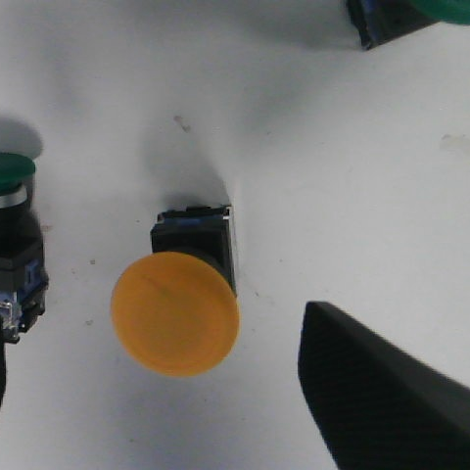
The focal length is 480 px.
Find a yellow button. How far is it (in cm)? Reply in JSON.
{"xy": [175, 313], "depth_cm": 13.7}
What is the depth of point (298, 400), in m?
0.22
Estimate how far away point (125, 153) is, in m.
0.22
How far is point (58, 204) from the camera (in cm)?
22.7
